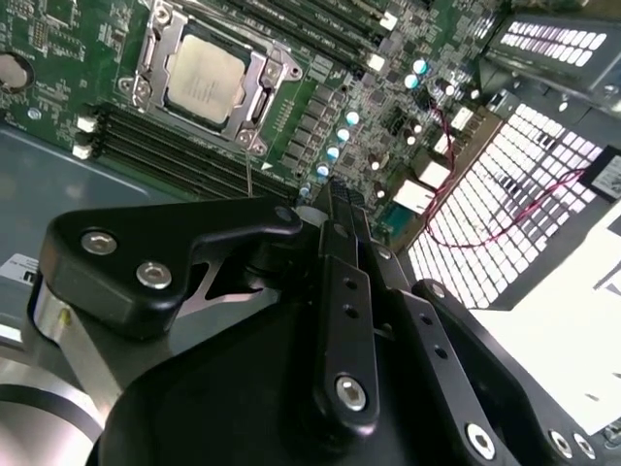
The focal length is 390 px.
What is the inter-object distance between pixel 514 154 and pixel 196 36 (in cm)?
18.8

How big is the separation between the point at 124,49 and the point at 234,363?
0.236 metres

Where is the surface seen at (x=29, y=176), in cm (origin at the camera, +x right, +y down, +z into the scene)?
(-17.4, -3.4, 23.7)

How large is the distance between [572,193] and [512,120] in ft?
0.272

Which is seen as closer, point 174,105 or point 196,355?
point 196,355

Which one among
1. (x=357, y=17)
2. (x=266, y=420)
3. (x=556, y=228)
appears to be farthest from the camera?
(x=357, y=17)

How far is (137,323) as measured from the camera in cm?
6.9

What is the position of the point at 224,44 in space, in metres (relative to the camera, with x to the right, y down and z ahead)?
(-0.050, -0.110, 0.226)

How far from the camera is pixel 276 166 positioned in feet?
0.888

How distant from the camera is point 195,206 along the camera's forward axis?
0.098 metres

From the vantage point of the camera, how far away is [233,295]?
10.1 cm

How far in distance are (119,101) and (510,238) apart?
245 millimetres

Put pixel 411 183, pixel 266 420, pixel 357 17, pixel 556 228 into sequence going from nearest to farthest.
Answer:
pixel 266 420, pixel 556 228, pixel 357 17, pixel 411 183

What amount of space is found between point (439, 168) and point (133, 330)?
0.210 metres

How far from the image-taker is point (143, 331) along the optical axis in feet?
0.232

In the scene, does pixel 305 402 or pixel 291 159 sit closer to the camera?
pixel 305 402

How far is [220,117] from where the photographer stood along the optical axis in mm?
246

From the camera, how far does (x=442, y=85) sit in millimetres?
236

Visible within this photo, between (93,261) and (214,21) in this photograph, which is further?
(214,21)

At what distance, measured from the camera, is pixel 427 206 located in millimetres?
250

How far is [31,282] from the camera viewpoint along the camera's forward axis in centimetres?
18.3

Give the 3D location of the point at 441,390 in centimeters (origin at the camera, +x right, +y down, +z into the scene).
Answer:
(2.4, 2.9, 7.0)

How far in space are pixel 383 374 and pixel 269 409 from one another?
0.092 feet
